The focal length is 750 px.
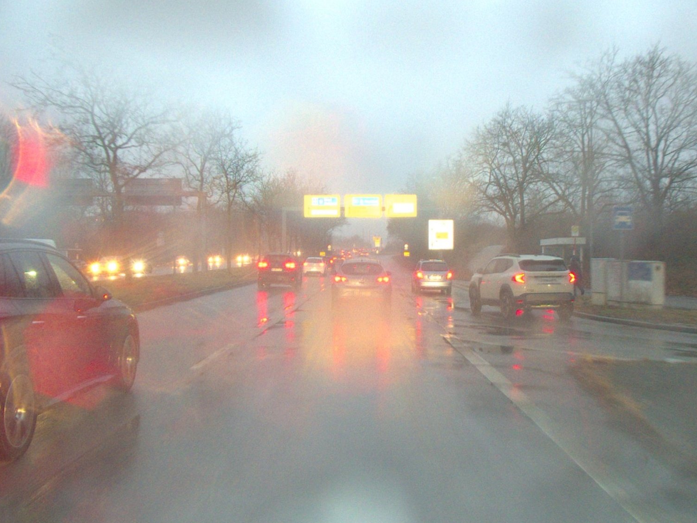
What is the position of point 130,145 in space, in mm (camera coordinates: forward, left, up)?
(34775, 9970, 5044)

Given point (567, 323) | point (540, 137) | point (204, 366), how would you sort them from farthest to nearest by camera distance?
point (540, 137) → point (567, 323) → point (204, 366)

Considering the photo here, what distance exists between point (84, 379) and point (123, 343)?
0.76m

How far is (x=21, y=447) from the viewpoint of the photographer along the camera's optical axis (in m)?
5.97

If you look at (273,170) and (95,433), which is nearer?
(95,433)

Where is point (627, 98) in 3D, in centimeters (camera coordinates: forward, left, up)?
(3535, -1335, 740)

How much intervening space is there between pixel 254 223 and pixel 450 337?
2159 cm

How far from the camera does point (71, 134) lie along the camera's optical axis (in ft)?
121

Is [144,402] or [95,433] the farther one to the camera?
[144,402]

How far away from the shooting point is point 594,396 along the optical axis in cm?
847

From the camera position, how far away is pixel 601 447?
6.29m

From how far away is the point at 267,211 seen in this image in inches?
2856

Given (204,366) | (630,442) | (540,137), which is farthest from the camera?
(540,137)

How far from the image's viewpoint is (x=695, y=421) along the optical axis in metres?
6.84

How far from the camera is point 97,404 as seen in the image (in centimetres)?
752

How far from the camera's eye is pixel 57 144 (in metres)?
31.8

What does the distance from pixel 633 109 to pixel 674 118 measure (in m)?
4.89

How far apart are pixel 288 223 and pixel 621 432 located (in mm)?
66579

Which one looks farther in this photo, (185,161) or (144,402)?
(185,161)

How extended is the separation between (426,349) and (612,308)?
52497 mm

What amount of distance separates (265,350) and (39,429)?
66.6 metres

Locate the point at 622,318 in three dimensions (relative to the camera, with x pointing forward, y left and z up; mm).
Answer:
(18300, -6772, -1341)

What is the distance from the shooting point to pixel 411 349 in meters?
72.7
